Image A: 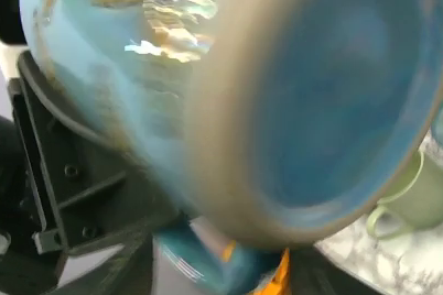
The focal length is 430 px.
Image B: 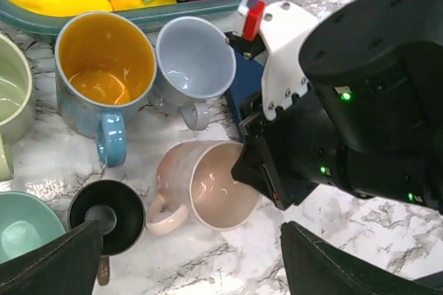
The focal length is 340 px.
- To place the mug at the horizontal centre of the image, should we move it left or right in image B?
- Right.
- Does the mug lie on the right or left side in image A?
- Right.
